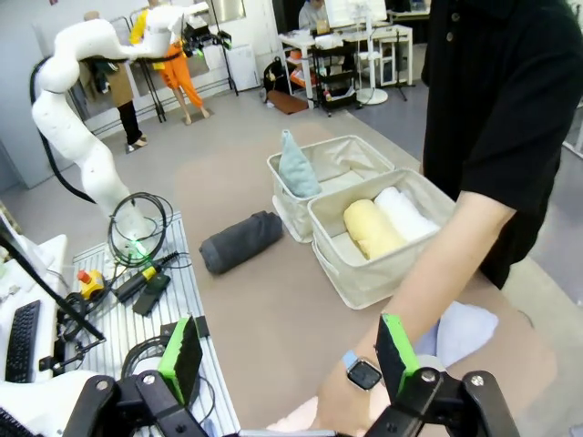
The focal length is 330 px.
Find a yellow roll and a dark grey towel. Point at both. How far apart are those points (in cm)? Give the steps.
Yellow roll: at (373, 232), depth ≈ 70.4 cm
Dark grey towel: at (230, 248), depth ≈ 75.1 cm
Difference across the image ≈ 32.3 cm
Depth difference = 75.1 - 70.4 = 4.7 cm
Straight-line distance = √(difference across the image² + depth difference²) = √(32.3² + 4.7²) = 32.6 cm
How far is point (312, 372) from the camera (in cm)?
57.3
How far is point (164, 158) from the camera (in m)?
3.142
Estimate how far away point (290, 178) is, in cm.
83.1
